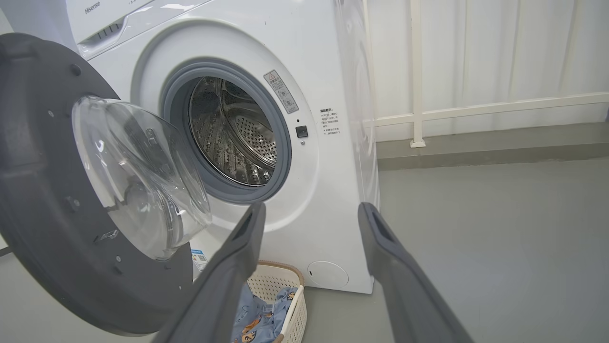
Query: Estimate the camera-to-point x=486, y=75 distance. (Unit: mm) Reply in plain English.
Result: Seen from the camera, point x=486, y=75 lies at a depth of 932 millimeters.
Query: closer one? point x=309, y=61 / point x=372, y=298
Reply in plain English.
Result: In the depth comparison of point x=309, y=61 and point x=372, y=298, the closer one is point x=309, y=61.
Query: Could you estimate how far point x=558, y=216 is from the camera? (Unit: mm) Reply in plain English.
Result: Relative to the camera, point x=558, y=216 sits at a depth of 668 millimeters.
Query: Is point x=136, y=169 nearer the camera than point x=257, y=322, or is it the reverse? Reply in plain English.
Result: Checking point x=136, y=169 against point x=257, y=322, the one with less depth is point x=136, y=169.
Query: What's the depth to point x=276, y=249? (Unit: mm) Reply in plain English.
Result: Along the camera's viewing axis, point x=276, y=249 is 586 millimeters out.
